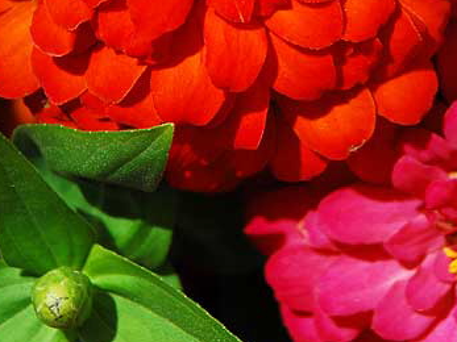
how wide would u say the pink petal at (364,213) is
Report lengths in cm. About 0.9 cm.
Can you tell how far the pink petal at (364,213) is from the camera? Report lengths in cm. About 29.9 cm.
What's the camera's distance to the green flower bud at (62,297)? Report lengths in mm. About 282 mm.
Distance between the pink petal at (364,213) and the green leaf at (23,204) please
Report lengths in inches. About 2.0 in.
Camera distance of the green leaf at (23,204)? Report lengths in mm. About 291 mm.
